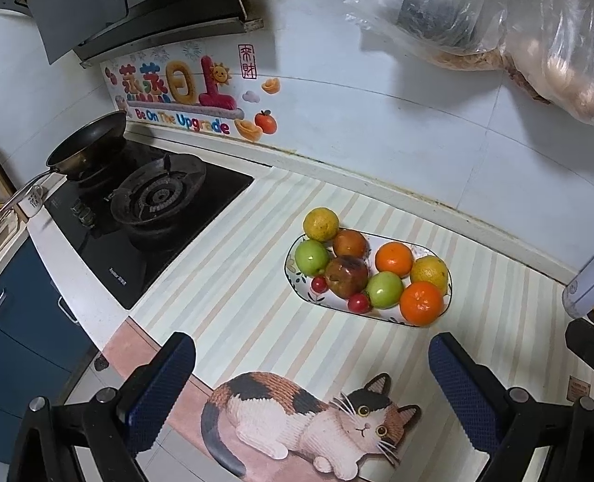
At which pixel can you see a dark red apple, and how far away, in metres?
(347, 277), 0.401 metres

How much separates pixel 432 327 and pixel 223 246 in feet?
1.307

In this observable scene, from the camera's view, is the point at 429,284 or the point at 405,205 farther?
the point at 405,205

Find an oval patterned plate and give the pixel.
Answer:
[404,321]

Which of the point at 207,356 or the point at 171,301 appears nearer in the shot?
the point at 207,356

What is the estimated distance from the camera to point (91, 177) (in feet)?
2.236

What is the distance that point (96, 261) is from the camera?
53.1 centimetres

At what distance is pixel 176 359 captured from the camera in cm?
9.3

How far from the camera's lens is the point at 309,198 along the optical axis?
0.603 meters

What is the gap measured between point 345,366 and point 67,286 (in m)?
0.617

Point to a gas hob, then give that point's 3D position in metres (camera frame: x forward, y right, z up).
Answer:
[155,209], at (0.582, -0.316, 0.071)

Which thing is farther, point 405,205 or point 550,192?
point 405,205

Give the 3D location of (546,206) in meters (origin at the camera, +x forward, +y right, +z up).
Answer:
(0.364, 0.445, 0.067)

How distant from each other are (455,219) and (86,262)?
2.646 ft

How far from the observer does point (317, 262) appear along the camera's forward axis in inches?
17.22

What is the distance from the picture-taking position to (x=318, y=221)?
0.459 meters

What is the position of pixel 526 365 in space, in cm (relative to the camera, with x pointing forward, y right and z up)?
(33.1, 38.4, -20.8)

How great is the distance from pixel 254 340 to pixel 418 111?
0.453m

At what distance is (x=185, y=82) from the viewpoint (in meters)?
0.641

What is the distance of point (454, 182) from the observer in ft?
1.526

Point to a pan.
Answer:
(90, 144)
